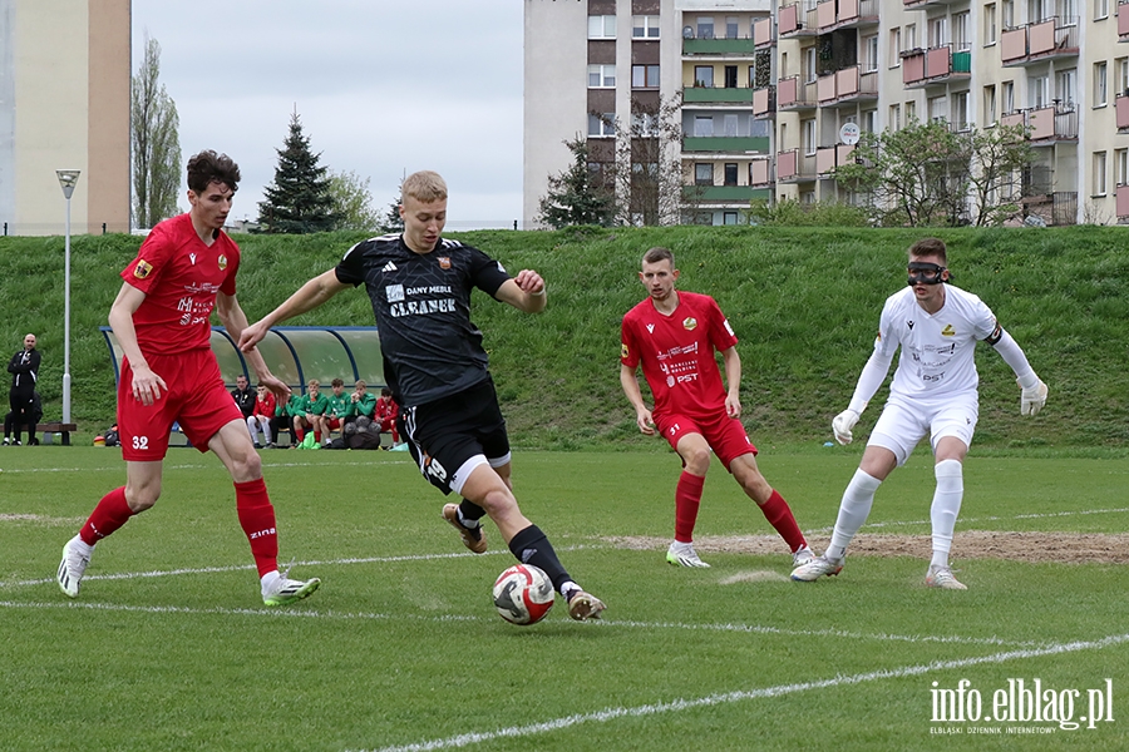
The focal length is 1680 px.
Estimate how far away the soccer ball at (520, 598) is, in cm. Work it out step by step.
Opposite edges: (492, 594), (555, 594)
True size ≈ 28.0 cm
Size in pixels = 555 − 492 = 63 px
Distance from the camera = focal length × true size ÷ size in pixels = 1680 × 28.0 ÷ 63 = 746.7 cm
